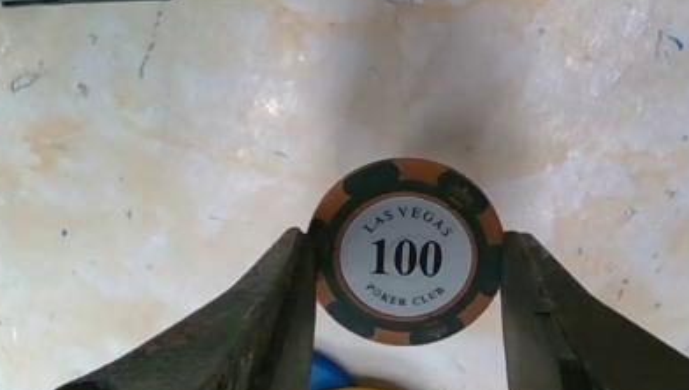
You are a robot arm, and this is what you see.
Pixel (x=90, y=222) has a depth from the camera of 186 millimetres.
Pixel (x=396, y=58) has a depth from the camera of 163 millimetres.
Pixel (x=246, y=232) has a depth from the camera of 183 millimetres.
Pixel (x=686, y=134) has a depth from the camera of 162 millimetres.
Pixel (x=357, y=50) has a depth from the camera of 163 millimetres.
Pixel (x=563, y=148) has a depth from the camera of 167 millimetres.
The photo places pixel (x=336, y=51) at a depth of 164 millimetres.
